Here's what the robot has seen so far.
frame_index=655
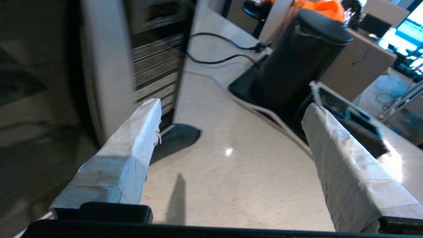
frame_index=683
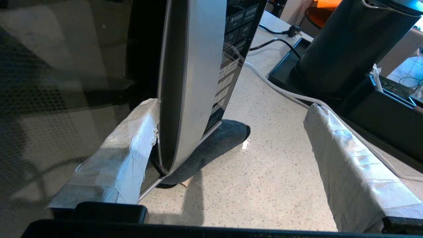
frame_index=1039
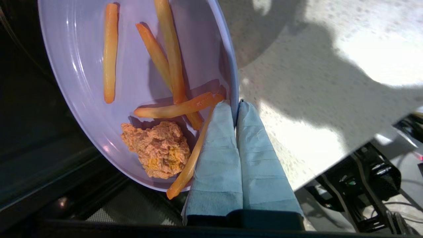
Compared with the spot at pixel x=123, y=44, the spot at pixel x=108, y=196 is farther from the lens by 9.4 cm.
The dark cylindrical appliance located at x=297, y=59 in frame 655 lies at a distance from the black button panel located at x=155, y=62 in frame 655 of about 30.3 cm.
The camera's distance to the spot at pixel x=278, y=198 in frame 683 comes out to 29.0 cm.
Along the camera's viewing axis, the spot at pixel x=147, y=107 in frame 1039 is 19.1 cm out.
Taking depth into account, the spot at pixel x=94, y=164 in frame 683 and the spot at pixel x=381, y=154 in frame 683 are 48.5 cm apart.
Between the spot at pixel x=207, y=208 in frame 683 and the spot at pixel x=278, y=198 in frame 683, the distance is 10.0 cm.
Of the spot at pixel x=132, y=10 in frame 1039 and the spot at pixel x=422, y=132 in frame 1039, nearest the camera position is the spot at pixel x=132, y=10 in frame 1039.
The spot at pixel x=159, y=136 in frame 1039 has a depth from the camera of 17.9 cm.
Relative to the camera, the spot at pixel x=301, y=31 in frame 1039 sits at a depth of 20.6 cm.
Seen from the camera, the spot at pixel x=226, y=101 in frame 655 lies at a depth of 47.8 cm.
